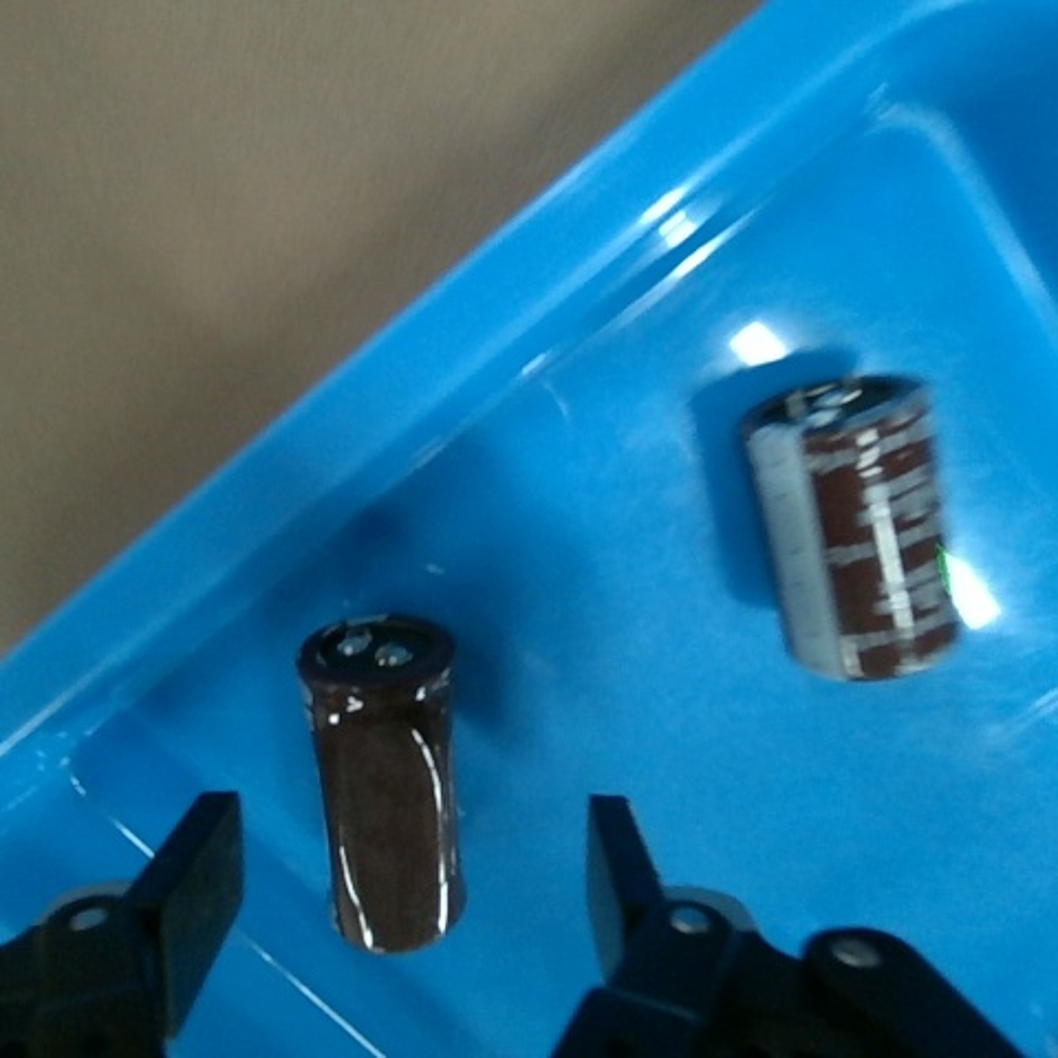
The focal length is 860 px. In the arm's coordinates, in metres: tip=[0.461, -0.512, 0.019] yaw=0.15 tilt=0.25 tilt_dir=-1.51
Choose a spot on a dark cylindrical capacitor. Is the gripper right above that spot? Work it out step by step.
Dark cylindrical capacitor: at (386, 776)
Spot straight below the gripper: (412, 861)
Error right in the picture ≈ -0.003 m
Error up in the picture ≈ 0.021 m
Picture right, in the arm's axes = (cos(yaw), sin(yaw)) = (cos(0.15), sin(0.15)) = (0.989, 0.149)
Picture up, in the arm's axes = (-sin(yaw), cos(yaw)) = (-0.149, 0.989)
Move = error right * picture right + error up * picture up = -0.003 * (0.989, 0.149) + 0.021 * (-0.149, 0.989) = (-0.006, 0.020) m
Target = tip + move = (0.461, -0.512) + (-0.006, 0.020) = (0.455, -0.492) m
Distance to move = sqrt((-0.006)^2 + 0.020^2) = 0.021 m
Lined up (within 0.02 m)? 0.021 >= 0.02, so no
